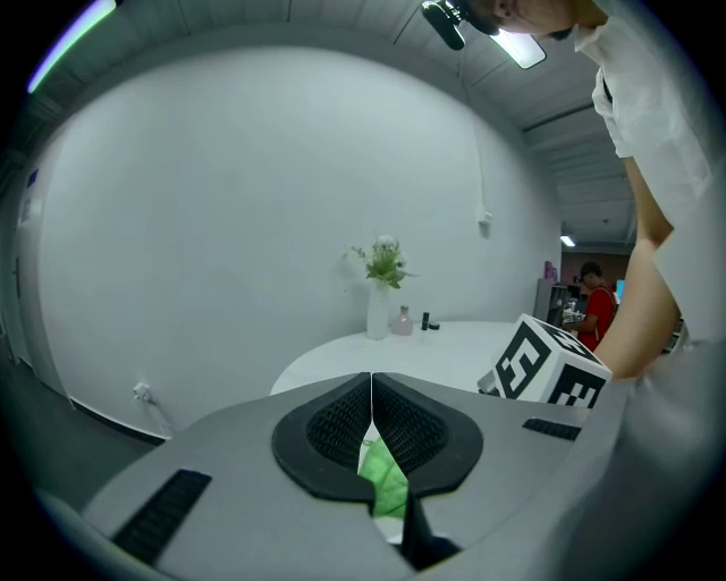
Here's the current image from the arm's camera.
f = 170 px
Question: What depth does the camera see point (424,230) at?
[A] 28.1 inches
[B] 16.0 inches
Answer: [A]

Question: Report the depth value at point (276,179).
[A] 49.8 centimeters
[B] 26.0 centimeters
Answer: [A]

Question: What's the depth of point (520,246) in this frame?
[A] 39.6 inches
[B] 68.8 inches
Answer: [A]

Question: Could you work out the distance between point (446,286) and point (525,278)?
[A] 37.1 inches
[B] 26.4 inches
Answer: [A]

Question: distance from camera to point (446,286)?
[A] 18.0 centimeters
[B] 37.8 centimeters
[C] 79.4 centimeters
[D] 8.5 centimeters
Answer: [C]

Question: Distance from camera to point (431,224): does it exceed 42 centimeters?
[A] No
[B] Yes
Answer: [B]

